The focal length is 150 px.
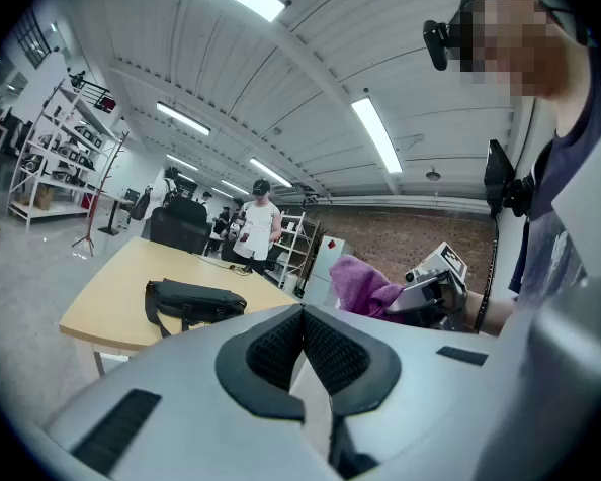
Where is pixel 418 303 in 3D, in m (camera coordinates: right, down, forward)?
(0.146, 0.081, 0.156)

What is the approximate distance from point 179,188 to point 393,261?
6.977 meters

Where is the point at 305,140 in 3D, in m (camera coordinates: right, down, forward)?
(0.084, -1.804, 2.438)

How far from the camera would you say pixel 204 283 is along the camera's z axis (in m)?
0.700

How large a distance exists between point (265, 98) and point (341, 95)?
1174mm

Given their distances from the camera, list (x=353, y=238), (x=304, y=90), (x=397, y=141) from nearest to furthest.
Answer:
(x=304, y=90) → (x=397, y=141) → (x=353, y=238)

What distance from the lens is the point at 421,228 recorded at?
8.082ft

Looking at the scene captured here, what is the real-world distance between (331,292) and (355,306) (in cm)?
273.9

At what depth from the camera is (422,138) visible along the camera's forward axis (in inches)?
58.12

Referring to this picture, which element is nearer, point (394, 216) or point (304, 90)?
point (304, 90)

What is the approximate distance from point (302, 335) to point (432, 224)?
10.990 ft

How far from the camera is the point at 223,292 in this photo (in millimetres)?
548

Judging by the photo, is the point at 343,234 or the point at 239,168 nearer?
the point at 343,234

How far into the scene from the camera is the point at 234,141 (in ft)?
9.800

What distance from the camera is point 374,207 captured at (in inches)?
127.51

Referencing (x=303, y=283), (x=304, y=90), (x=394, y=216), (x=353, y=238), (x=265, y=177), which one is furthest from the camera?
(x=265, y=177)

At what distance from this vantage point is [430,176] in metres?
1.571

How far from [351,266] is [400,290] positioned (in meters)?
0.069

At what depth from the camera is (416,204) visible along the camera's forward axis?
2.420 meters

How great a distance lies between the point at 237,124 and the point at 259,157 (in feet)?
3.502

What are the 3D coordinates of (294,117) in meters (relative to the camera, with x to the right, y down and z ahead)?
(-0.085, -1.896, 1.943)

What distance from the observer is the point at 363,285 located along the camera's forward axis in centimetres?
17.2

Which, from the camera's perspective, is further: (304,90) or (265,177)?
(265,177)
